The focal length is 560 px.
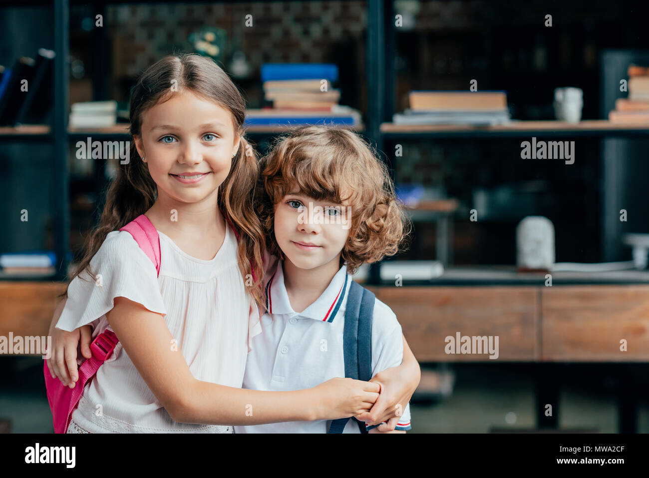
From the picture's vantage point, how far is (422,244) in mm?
5031

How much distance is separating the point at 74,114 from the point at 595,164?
4.16 metres

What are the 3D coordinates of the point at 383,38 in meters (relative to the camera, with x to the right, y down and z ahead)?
(0.19, -0.65, 1.83)

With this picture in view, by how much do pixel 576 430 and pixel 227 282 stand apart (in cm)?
146

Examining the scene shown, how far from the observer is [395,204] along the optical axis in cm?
111

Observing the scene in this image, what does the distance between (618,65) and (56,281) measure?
2189 mm

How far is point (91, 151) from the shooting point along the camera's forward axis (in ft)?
7.68

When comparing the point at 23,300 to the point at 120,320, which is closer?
the point at 120,320

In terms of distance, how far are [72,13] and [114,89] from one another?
0.75m

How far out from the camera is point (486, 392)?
344cm

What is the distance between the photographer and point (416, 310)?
74.9 inches

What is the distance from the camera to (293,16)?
5.29 m

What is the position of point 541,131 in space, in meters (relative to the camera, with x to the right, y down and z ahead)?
(0.73, -0.36, 1.88)

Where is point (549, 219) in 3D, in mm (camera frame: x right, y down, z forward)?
(1851, -160, 4609)

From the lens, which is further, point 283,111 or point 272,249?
point 283,111

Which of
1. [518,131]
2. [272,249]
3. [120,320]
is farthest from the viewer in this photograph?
[518,131]

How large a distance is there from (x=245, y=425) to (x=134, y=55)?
515 cm

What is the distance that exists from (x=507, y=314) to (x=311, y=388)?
118cm

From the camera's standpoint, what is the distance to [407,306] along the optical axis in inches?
74.8

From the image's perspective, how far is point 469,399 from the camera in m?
3.24

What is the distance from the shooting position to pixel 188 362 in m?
0.91

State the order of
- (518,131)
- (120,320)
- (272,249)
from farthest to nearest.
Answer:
(518,131), (272,249), (120,320)
